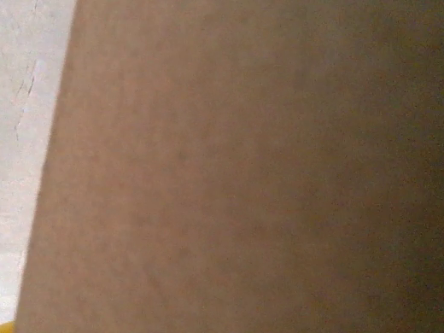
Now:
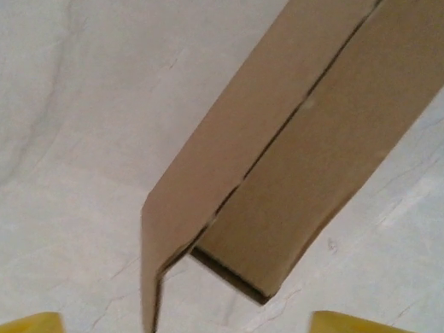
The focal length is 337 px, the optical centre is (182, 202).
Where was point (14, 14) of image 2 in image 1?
out of view
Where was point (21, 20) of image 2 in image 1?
out of view
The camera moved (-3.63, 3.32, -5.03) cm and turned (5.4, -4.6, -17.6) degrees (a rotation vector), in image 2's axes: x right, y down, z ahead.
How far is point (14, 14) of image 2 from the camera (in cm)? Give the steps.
Match in image 1: out of view, so can't triangulate
Depth ≈ 22.6 cm
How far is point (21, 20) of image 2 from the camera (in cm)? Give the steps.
Match in image 1: out of view, so can't triangulate
Depth ≈ 22.6 cm
